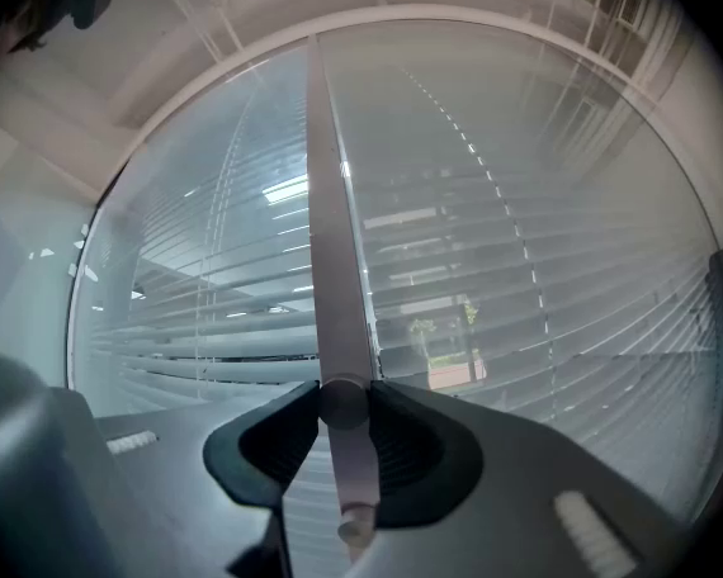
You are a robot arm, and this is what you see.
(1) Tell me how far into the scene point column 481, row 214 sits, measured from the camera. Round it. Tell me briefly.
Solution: It's about 15 centimeters away.
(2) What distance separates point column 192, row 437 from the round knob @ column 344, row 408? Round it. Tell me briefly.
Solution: Somewhere around 21 centimeters.
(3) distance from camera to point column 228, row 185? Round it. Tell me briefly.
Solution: Point column 228, row 185 sits about 21 centimeters away.
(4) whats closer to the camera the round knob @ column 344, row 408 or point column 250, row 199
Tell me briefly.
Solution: That's the round knob @ column 344, row 408.
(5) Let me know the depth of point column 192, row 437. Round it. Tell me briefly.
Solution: About 14 centimeters.
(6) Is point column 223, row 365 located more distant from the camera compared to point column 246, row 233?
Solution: nope
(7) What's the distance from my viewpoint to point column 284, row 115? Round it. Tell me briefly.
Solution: The camera is 23 centimeters from point column 284, row 115.
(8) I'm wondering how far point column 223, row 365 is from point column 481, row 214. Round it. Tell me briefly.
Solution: Just about 28 centimeters.
